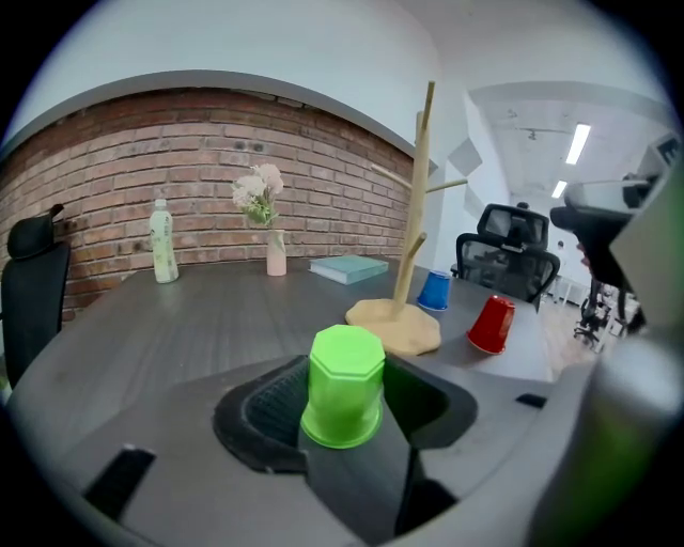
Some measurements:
Quick one: how much further out is the surface at (456, 314) than the surface at (338, 373)? No need to be exact.
Answer:
237 mm
What's the depth to the surface at (196, 229)? No need to be exact.
Answer:
452 mm
Depth of the surface at (387, 249) from the viewer? No need to be exact.
Answer:
1026 mm
